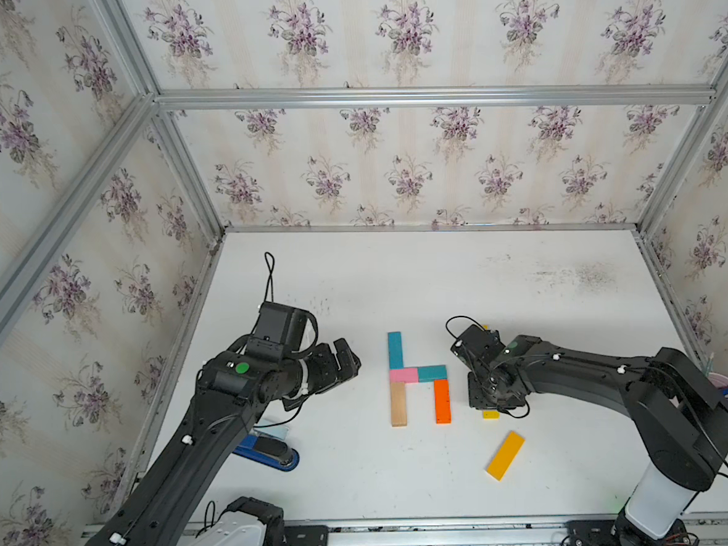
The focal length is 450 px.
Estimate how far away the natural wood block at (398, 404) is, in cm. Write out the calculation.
Endpoints: (398, 381), (398, 427)
Physical size ~ 9.1 cm
Apparent size = 427 - 381 = 46 px
Depth = focal length * physical size / apparent size = 450 * 9.1 / 46 = 89.0 cm
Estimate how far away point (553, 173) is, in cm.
115.3
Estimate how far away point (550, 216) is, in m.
1.26
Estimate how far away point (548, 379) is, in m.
0.61
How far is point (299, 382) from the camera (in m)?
0.64
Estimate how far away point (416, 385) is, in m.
0.94
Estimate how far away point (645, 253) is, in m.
1.21
